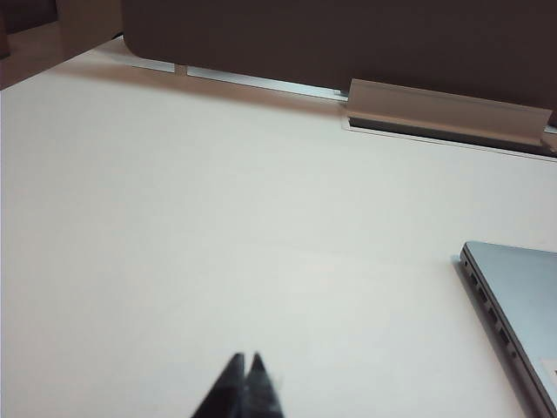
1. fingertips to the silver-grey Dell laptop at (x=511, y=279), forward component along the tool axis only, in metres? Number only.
0.200
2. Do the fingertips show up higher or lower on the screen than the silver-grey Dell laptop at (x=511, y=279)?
lower
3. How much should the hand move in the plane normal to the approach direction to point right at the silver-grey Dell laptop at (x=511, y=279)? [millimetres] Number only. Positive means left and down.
[-196, 132]
